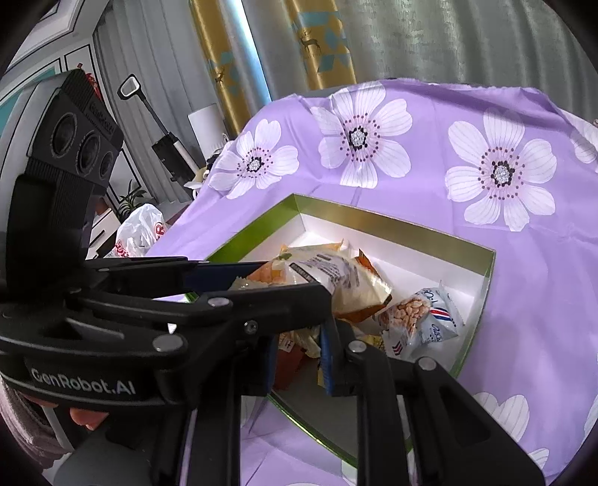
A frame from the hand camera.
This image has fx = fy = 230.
| the point at [144, 110] vs the point at [296, 157] nearer | The point at [296, 157]. |
| range to the point at [315, 71] | 70.1cm. |
| the point at [249, 249] distance from viewpoint | 29.8cm. |
| the point at [106, 269] distance to camera | 8.9cm. |
| the point at [144, 110] to the point at [106, 269] straight line | 198.1cm. |
| the point at [449, 108] depth value | 29.8cm. |
| lens-to-point at [221, 282] distance | 12.2cm. |
